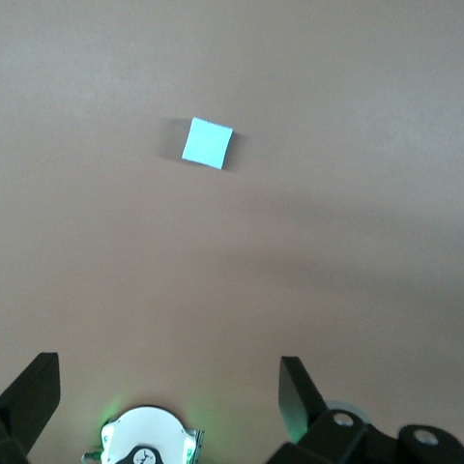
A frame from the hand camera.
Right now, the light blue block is 421 millimeters from the gripper tips.
